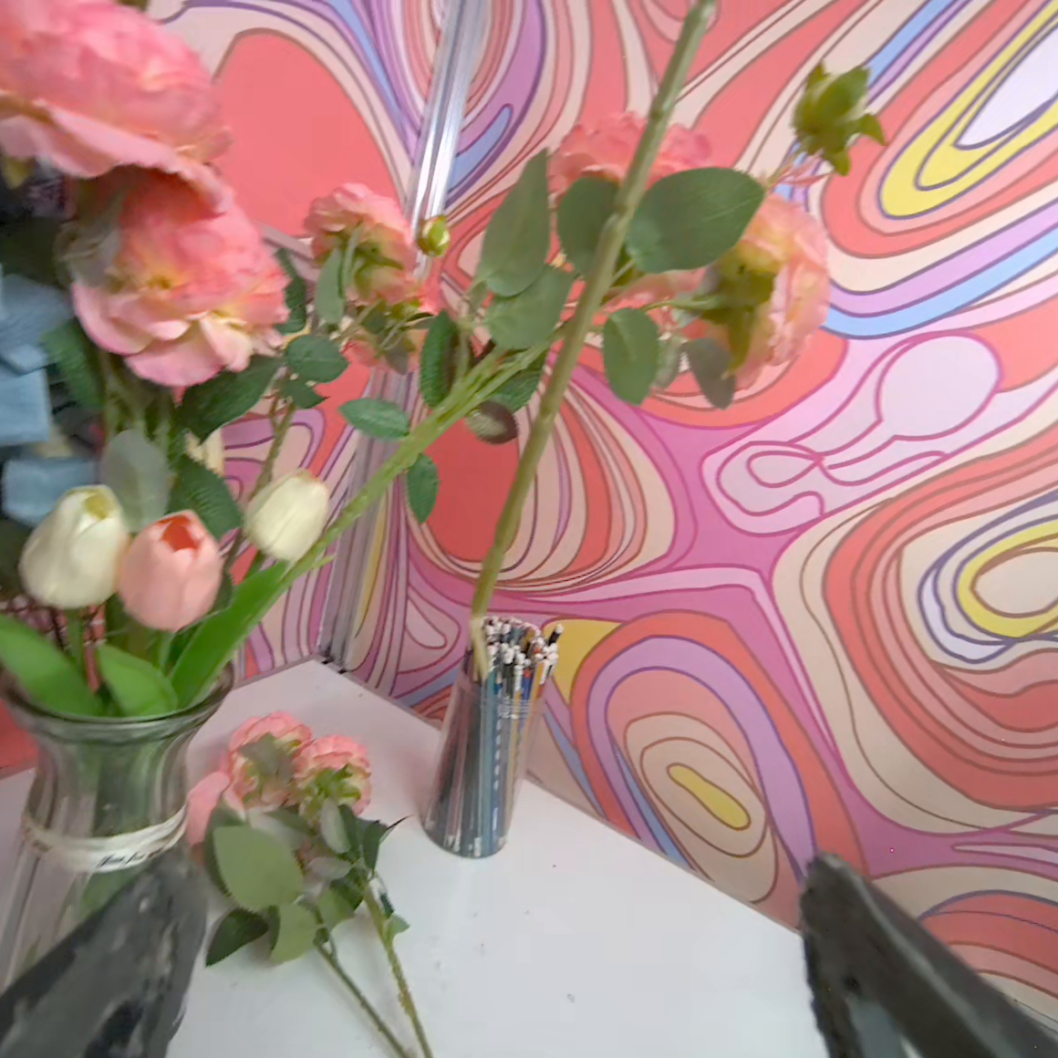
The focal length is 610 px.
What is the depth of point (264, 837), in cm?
44.0
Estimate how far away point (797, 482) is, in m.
0.606
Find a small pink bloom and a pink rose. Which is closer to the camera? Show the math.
Small pink bloom: pixel (168, 575), depth ≈ 21.3 cm
Pink rose: pixel (70, 85), depth ≈ 15.4 cm
Compare the depths: 15.4 < 21.3
Closer to the camera: pink rose
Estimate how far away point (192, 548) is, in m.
0.216
